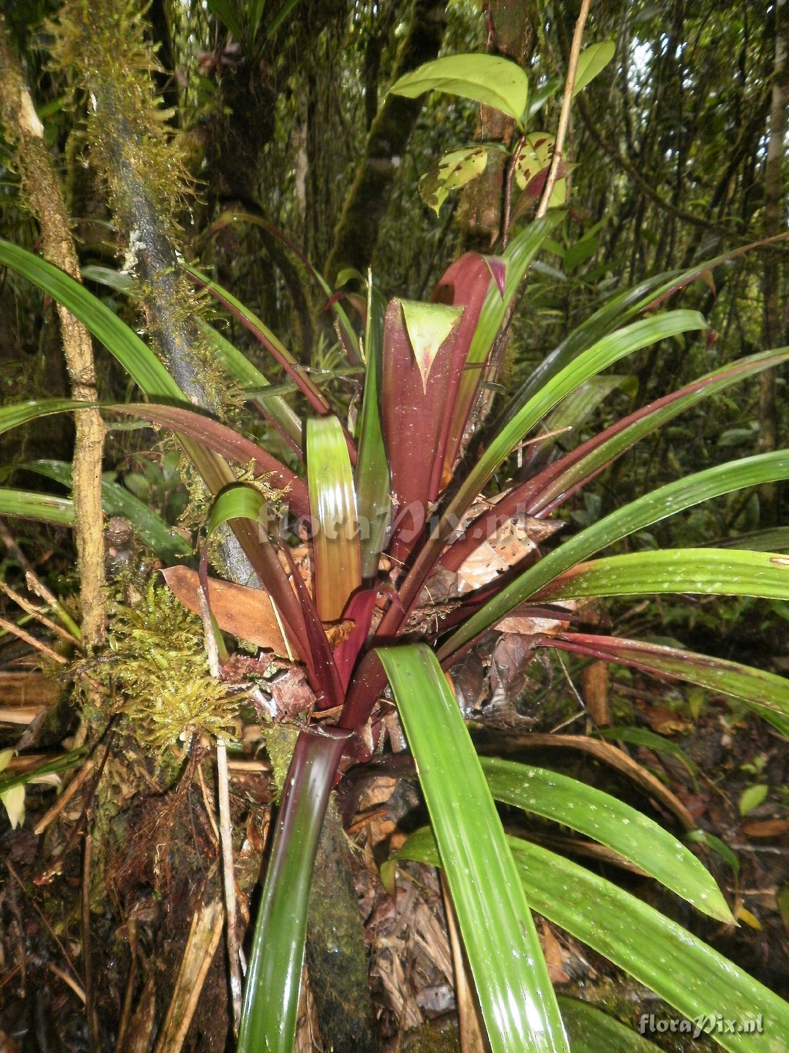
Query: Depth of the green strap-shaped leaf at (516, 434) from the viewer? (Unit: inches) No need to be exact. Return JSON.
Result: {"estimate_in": 23}
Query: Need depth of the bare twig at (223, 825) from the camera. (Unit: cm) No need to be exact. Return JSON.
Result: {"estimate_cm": 51}
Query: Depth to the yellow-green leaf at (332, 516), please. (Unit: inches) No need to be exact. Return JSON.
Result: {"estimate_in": 21}
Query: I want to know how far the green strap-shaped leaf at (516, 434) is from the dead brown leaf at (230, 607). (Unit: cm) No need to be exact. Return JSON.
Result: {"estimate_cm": 29}
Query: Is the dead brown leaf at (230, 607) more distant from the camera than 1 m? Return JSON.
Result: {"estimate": false}
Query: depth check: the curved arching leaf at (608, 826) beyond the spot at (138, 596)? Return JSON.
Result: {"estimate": false}
